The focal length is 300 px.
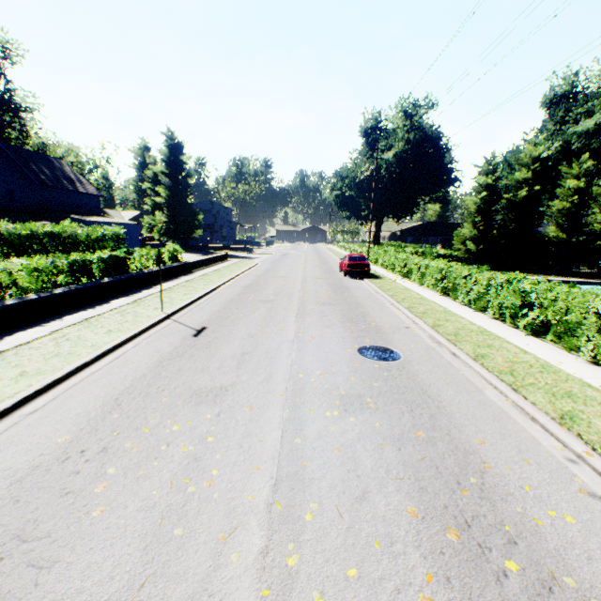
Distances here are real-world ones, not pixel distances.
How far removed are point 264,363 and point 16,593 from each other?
4853mm

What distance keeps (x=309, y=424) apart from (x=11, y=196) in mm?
38195

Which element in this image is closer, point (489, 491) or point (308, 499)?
point (308, 499)

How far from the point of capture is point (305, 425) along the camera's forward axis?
4.79 m

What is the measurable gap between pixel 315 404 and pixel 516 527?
306 cm

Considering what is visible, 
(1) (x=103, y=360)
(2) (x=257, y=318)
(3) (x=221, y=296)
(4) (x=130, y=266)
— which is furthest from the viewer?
(4) (x=130, y=266)

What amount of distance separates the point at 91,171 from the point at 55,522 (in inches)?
2239

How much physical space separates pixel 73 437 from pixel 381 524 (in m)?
4.30

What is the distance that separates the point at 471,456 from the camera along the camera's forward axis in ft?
14.0

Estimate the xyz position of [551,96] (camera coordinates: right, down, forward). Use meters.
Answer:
(35.29, -28.70, 42.22)

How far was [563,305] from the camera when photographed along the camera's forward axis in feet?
28.1

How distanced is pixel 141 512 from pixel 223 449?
46.5 inches

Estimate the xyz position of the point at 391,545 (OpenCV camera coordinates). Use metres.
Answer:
(0.90, 2.43, 2.99)

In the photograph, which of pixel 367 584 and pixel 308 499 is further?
pixel 308 499

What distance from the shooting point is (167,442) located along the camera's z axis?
4.28 m

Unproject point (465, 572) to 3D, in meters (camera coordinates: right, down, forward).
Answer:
(1.52, 2.51, 2.77)

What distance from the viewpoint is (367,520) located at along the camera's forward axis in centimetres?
323

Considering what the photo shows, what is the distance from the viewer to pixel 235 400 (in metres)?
5.42

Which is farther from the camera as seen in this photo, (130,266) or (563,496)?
(130,266)

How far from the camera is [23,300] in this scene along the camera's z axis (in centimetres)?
864

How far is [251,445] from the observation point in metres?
4.29

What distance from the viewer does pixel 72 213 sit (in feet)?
111

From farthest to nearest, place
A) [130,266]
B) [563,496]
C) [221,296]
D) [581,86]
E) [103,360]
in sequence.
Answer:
[581,86] > [130,266] > [221,296] > [103,360] > [563,496]
